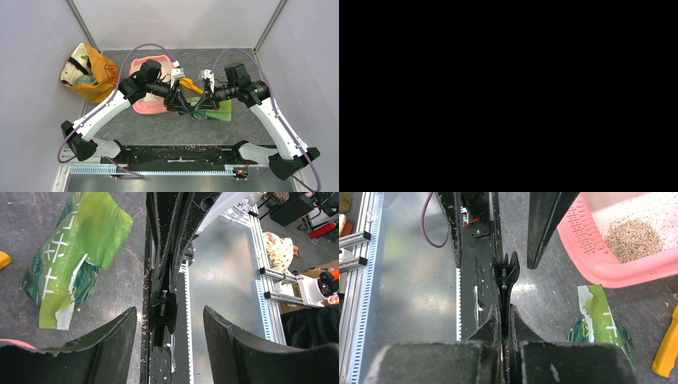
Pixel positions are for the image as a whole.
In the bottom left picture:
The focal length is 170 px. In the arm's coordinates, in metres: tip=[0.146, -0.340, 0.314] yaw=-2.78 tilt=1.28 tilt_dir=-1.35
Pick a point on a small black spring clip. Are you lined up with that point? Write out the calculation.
Small black spring clip: pixel (163, 312)
Going straight down, the gripper lands at: (170, 309)
Error right in the picture ≈ -0.004 m
Error up in the picture ≈ -0.002 m
Picture right, in the arm's axes = (cos(yaw), sin(yaw)) = (cos(-2.78), sin(-2.78)) = (-0.935, -0.354)
Picture up, in the arm's axes = (-sin(yaw), cos(yaw)) = (0.354, -0.935)
Move = error right × picture right + error up × picture up = -0.004 × (-0.935, -0.354) + (-0.002) × (0.354, -0.935) = (0.003, 0.003) m
Goal = tip + move = (0.146, -0.340) + (0.003, 0.003) = (0.149, -0.337) m
Distance to move = √(0.003² + 0.003²) = 0.004 m
Lined up (within 0.02 m)? 0.004 < 0.02, so yes
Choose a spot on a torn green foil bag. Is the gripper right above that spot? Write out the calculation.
Torn green foil bag: pixel (76, 252)
Going straight down, the gripper lands at: (170, 309)
Error right in the picture ≈ -0.093 m
Error up in the picture ≈ 0.100 m
Picture right, in the arm's axes = (cos(yaw), sin(yaw)) = (cos(-2.78), sin(-2.78)) = (-0.935, -0.354)
Picture up, in the arm's axes = (-sin(yaw), cos(yaw)) = (0.354, -0.935)
Move = error right × picture right + error up × picture up = -0.093 × (-0.935, -0.354) + 0.100 × (0.354, -0.935) = (0.122, -0.061) m
Goal = tip + move = (0.146, -0.340) + (0.122, -0.061) = (0.268, -0.401) m
Distance to move = √(0.122² + (-0.061)²) = 0.136 m
Lined up (within 0.02 m)? 0.136 ≥ 0.02, so no
